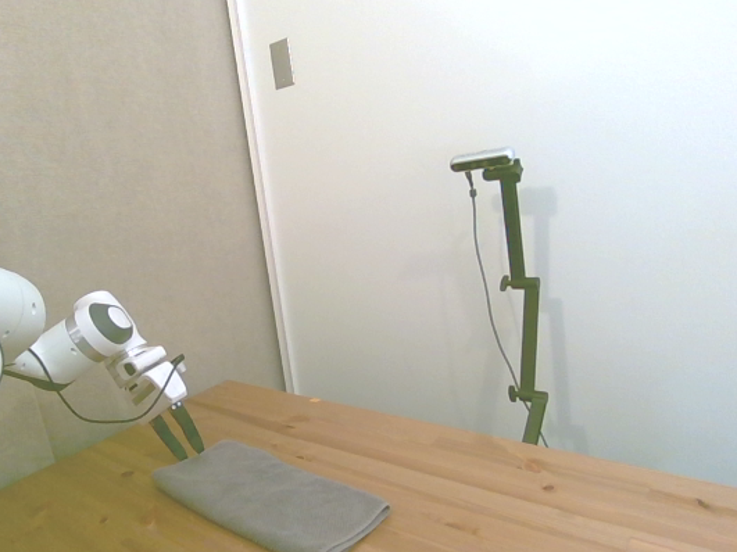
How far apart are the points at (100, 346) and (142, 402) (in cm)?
17.3
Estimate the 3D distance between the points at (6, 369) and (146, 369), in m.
0.220
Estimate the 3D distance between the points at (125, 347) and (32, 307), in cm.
29.3
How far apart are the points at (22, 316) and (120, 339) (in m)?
0.244
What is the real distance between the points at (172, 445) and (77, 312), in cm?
31.5
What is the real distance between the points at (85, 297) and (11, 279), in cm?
29.9
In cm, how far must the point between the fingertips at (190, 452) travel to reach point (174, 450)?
4.5
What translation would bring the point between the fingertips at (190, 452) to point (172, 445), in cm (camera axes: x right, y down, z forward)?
-4.0, -0.7, 2.7
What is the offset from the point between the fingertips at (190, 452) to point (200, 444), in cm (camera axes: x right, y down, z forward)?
2.5, -2.3, -3.5
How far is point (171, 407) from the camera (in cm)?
97.4
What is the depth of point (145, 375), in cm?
95.3
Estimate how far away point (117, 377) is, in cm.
99.7
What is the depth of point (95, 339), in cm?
89.9
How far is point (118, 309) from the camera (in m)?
0.961
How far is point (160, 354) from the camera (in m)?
0.973
